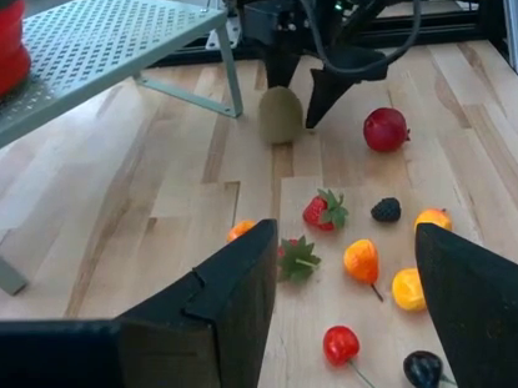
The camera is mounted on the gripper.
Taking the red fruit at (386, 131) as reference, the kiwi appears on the left side in the photo.
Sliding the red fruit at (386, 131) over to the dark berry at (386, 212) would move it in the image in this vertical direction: down.
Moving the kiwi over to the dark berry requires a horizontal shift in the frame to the right.
